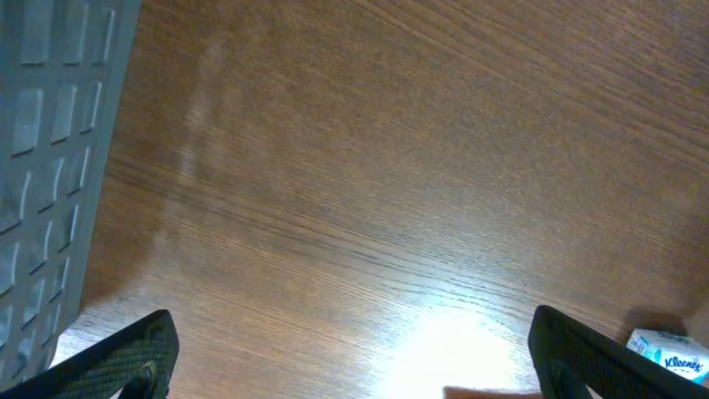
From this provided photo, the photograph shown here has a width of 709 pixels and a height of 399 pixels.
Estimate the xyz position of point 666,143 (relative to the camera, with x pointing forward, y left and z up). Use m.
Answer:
(0.247, -0.215, 0.039)

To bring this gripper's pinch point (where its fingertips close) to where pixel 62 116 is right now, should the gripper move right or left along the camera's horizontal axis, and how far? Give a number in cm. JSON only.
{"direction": "left", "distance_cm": 13.2}

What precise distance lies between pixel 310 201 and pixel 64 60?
0.152 metres

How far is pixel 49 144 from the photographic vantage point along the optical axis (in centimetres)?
15.9

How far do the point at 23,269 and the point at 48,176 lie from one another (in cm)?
4.9

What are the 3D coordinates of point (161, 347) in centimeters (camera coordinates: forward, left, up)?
(8.8, 4.8, -3.6)

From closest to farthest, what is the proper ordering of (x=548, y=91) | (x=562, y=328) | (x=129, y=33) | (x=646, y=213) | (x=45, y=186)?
(x=562, y=328)
(x=45, y=186)
(x=129, y=33)
(x=548, y=91)
(x=646, y=213)

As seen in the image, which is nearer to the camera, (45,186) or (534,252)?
(45,186)

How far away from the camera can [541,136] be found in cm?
24.4

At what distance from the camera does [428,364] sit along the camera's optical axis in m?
0.305

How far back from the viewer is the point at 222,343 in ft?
0.969

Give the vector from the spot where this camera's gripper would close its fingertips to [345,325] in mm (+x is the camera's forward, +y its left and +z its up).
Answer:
(196, 8, -68)

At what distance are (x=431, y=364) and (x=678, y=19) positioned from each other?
0.298 m

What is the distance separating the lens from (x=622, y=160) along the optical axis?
9.84 inches

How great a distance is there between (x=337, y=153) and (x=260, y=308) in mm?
139

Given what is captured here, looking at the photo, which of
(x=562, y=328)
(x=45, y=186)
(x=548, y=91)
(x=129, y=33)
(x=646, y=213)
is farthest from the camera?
(x=646, y=213)

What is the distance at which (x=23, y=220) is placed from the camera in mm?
159

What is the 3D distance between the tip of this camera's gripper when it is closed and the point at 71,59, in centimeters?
16.4

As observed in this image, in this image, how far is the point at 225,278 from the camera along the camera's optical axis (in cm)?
27.6

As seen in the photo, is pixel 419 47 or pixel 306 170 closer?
pixel 419 47

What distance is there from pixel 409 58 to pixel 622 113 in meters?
0.149

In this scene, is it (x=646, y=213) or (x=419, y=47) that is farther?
(x=646, y=213)

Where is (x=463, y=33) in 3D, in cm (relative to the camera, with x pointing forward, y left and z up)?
(22.3, -6.7, 10.4)

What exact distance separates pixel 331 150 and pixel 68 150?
0.144 m

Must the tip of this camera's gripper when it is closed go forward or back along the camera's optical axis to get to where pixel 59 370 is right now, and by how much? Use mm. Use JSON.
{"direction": "back", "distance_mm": 32}

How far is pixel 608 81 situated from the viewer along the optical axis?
0.233 meters

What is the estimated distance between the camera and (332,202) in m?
0.257
